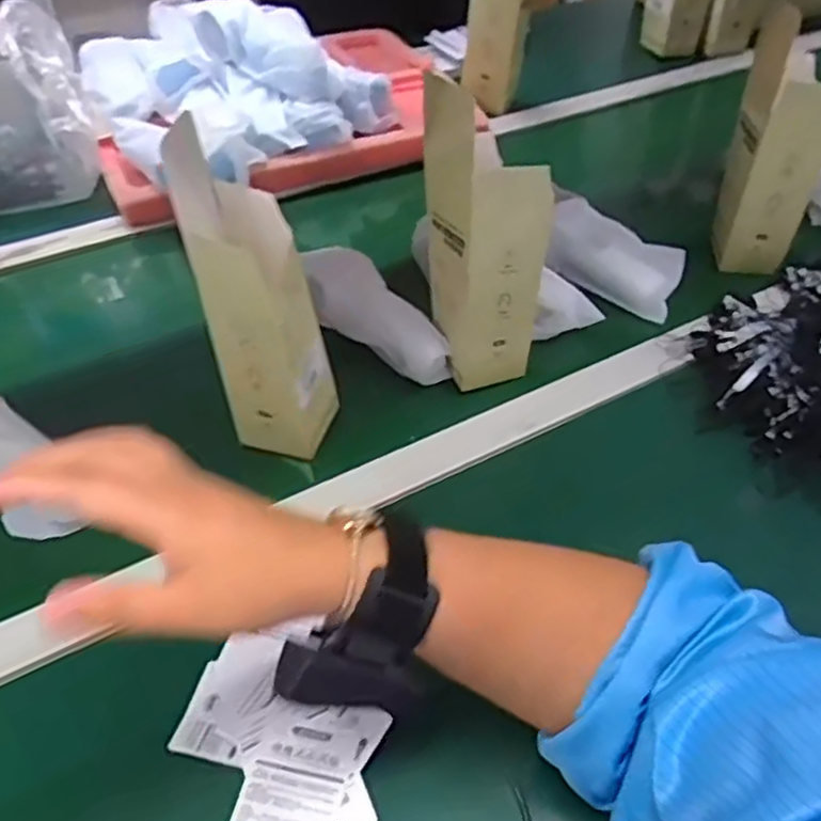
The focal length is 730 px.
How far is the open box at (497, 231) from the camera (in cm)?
56.1
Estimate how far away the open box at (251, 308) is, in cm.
50.0
